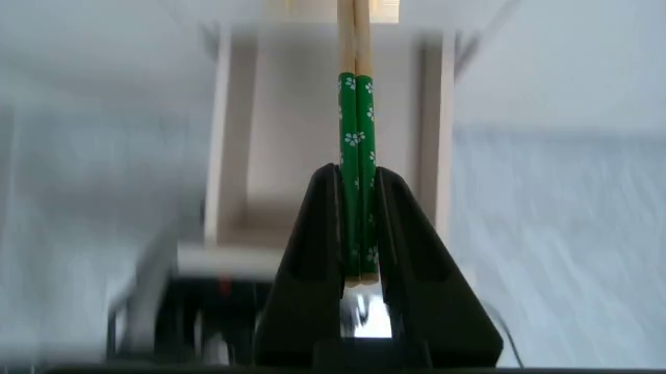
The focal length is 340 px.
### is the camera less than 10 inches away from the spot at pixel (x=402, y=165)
no

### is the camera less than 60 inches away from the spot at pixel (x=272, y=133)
yes

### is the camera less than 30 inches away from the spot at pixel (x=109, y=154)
no

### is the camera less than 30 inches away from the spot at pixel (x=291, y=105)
yes

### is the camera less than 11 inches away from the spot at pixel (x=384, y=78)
no

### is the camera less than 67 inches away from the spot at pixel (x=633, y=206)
yes

